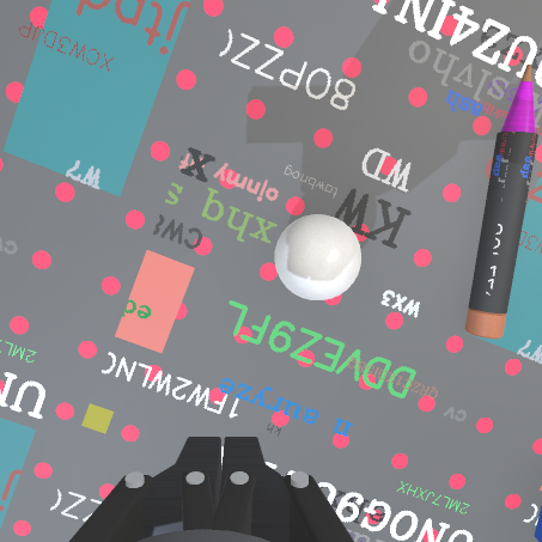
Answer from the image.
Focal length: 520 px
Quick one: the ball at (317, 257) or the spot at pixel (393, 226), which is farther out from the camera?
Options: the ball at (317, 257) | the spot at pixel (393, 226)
the spot at pixel (393, 226)
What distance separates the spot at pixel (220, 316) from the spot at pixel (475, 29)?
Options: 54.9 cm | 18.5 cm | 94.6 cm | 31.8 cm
18.5 cm
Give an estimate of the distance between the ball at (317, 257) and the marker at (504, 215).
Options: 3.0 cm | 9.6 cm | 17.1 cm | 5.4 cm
9.6 cm
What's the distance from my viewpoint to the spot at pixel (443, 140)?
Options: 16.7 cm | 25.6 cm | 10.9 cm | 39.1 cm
25.6 cm
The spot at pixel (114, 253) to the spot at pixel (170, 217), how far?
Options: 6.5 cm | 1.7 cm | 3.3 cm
3.3 cm
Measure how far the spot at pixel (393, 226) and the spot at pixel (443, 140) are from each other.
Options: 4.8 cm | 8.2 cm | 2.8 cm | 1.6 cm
4.8 cm
